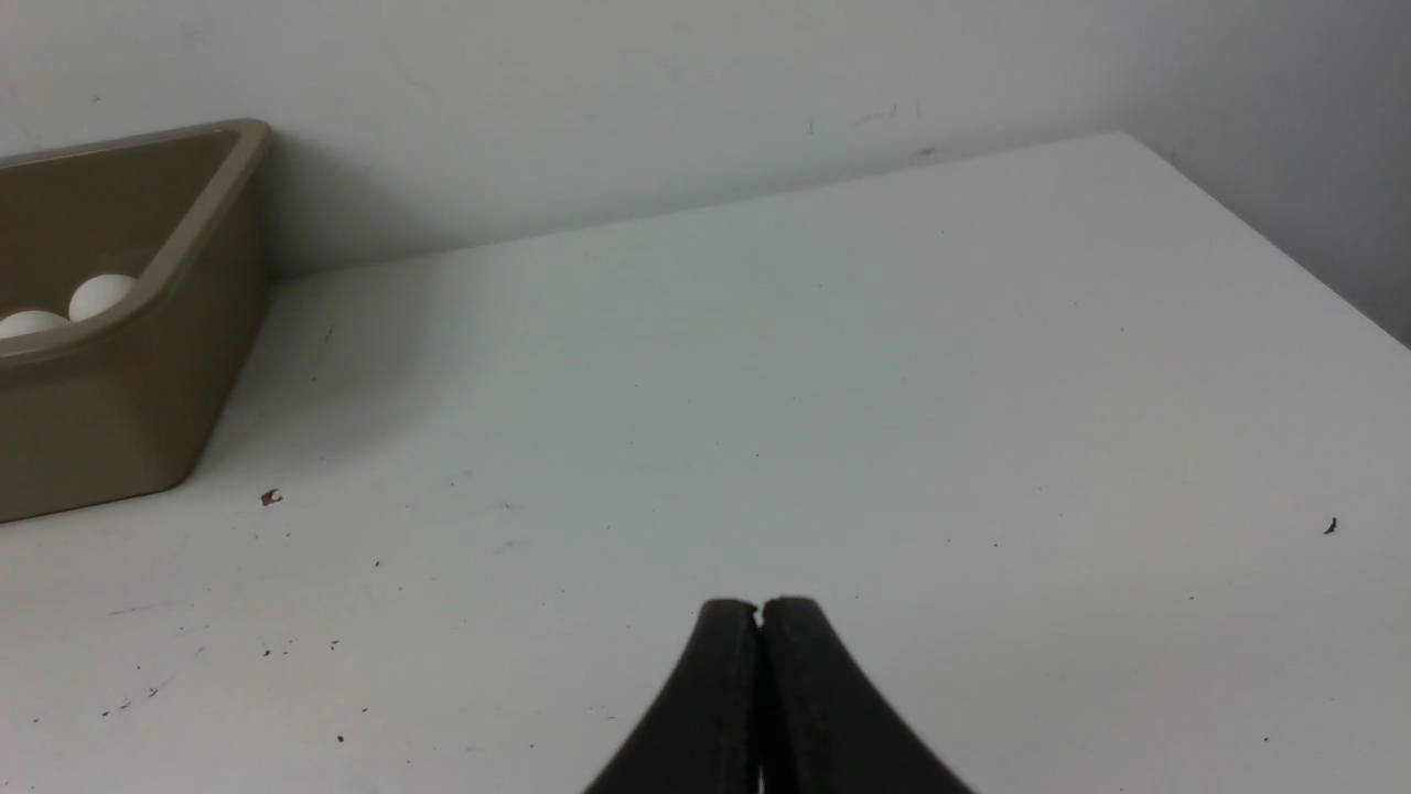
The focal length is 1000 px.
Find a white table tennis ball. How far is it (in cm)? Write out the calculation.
Position in the image: (95, 288)
Edge pixels: (69, 314), (125, 275)
Apparent size = √((125 − 69)² + (314 − 275)²) = 68 px
True size ≈ 3.3 cm
Depth = focal length × true size / apparent size = 1000 × 3.3 / 68 = 48.5 cm
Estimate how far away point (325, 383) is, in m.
0.481
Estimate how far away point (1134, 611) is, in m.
0.306
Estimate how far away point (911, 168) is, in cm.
59.7
